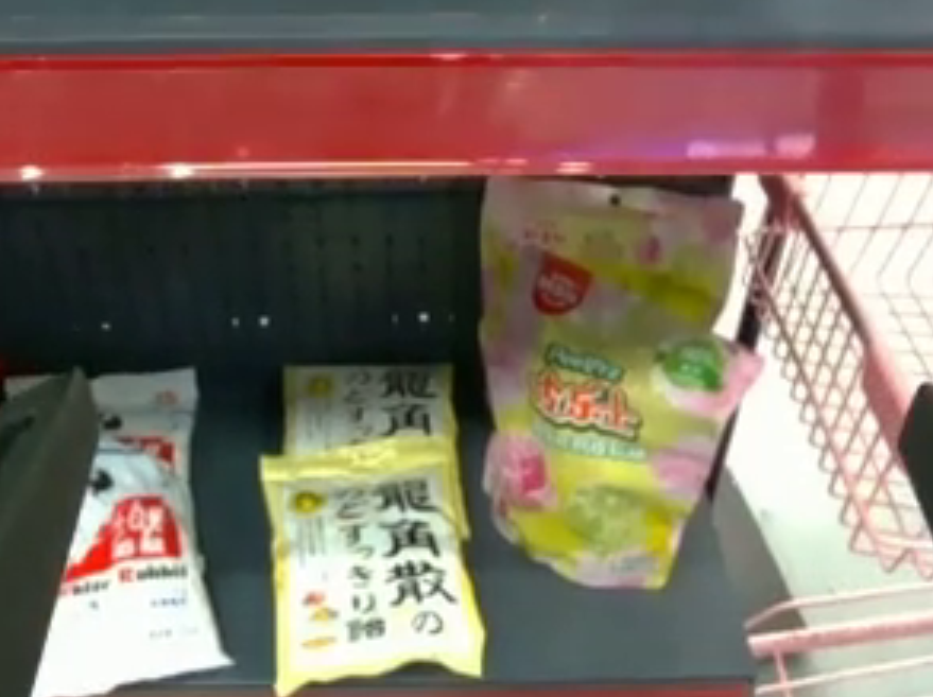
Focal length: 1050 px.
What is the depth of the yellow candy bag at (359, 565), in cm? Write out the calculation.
Real span ~ 11.4 cm
Edges: (276, 574), (460, 555)
Apparent span = sqrt((460 - 276)**2 + (574 - 555)**2) = 185 px
Depth = focal length * real span / apparent span = 1050 * 11.4 / 185 = 64.7 cm
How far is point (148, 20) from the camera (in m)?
0.34
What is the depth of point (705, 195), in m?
0.65
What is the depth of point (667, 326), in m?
0.59
